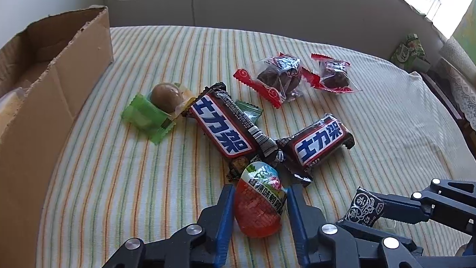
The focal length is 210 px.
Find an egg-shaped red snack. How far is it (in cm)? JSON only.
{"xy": [261, 205], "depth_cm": 10.6}
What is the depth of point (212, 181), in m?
0.129
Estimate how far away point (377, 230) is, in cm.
10.2
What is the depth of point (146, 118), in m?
0.137
